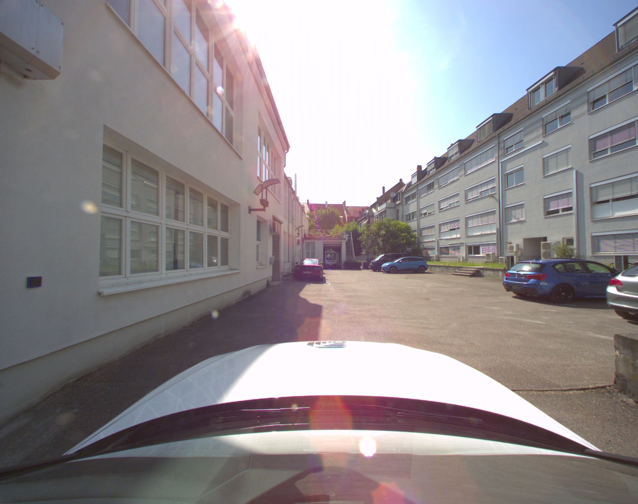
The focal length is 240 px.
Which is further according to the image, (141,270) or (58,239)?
(141,270)

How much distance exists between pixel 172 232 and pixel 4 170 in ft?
10.6

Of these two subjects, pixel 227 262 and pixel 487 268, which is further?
pixel 487 268

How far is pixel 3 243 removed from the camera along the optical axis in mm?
2104

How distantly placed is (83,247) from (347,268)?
27.2m

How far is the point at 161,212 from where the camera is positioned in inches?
180

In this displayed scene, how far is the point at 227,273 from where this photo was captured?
21.8ft

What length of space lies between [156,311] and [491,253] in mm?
26347

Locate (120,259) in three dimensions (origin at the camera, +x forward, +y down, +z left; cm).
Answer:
(380, 15, 323)

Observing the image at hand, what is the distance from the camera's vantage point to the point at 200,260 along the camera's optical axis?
652cm

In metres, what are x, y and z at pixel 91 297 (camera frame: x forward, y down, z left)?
(2.89, 0.57, 2.81)

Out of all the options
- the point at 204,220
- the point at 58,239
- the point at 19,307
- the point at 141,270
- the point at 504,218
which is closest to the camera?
the point at 19,307

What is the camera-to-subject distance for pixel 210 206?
712cm

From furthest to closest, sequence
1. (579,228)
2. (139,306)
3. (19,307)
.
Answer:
(579,228)
(139,306)
(19,307)

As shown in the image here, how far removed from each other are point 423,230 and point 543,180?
60.6 ft

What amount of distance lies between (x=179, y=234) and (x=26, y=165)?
346 centimetres

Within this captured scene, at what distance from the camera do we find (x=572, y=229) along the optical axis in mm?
16217

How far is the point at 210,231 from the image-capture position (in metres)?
6.45

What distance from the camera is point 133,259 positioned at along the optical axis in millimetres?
3984

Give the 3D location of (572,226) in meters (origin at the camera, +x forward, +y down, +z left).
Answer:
(16.20, -1.60, -16.93)

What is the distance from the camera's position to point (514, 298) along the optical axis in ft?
28.0

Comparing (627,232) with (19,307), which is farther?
(627,232)

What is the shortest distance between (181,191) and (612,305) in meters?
10.3
